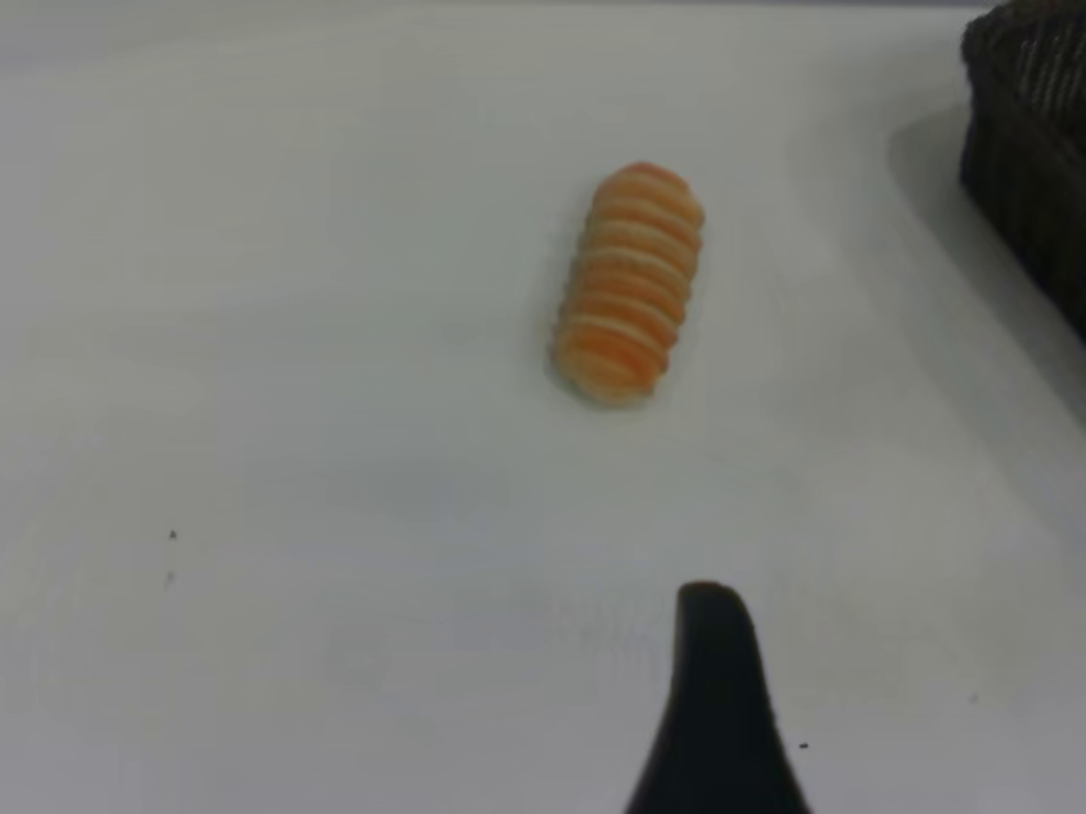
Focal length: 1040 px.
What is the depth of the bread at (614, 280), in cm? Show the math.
True size: about 6.4 cm
Edges: (570, 268), (688, 301)
Size in the image = sqrt((688 - 570)^2 + (301 - 268)^2) = 123 px
Depth = focal length * true size / size in the image = 1040 * 6.4 / 123 = 54.1 cm
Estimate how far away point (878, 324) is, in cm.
58.2
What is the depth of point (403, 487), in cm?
50.0
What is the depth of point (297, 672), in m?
0.452
